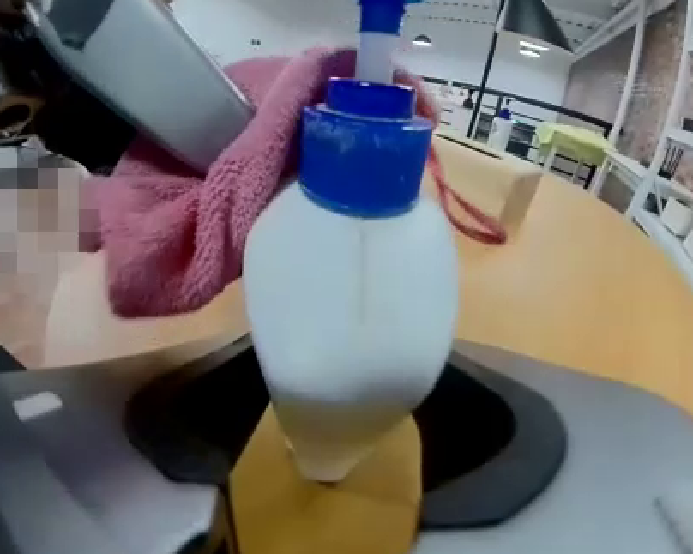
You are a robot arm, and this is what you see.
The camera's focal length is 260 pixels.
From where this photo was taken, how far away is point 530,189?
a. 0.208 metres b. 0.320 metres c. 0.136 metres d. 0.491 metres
b
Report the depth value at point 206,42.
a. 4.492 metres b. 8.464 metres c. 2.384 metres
c
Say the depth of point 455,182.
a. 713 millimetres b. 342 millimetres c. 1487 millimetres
b
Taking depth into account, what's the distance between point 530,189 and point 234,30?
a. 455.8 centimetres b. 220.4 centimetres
a
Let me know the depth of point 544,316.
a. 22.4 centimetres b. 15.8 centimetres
a
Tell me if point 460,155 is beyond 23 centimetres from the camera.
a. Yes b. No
a
